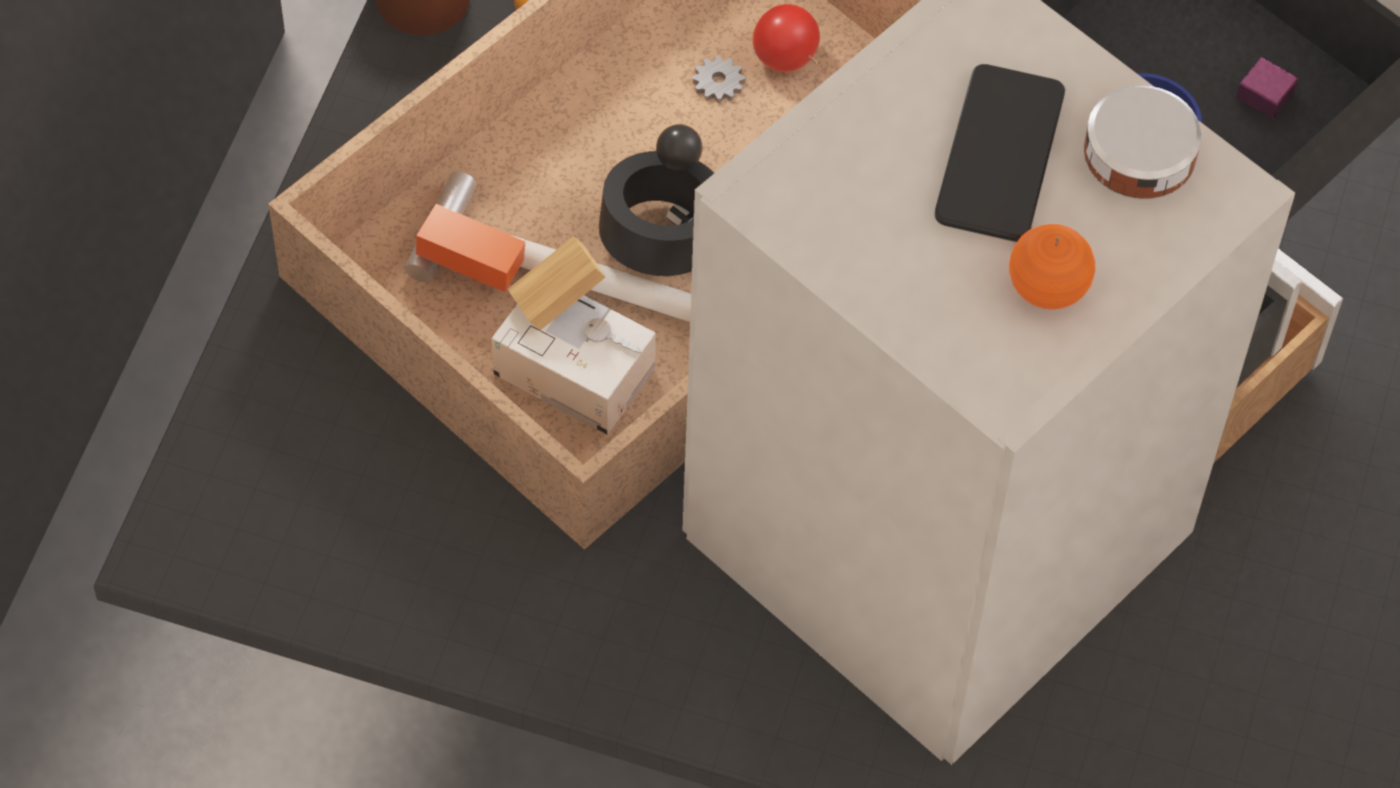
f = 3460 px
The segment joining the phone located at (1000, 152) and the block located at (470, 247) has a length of 68 cm.
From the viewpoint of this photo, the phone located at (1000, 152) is 261 cm away.
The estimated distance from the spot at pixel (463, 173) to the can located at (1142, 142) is 83 cm.
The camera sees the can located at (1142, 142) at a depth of 258 cm.
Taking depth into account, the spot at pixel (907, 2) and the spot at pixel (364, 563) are 74 cm apart.
